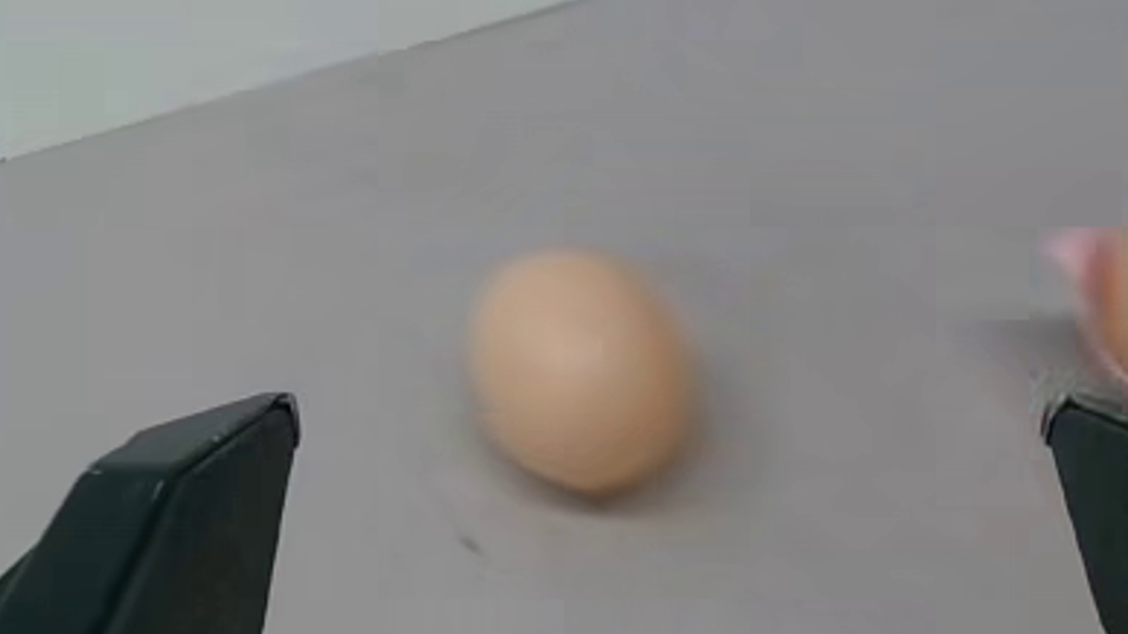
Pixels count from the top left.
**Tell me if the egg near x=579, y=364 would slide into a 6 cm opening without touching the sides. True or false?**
true

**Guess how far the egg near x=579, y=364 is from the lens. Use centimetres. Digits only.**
19.7

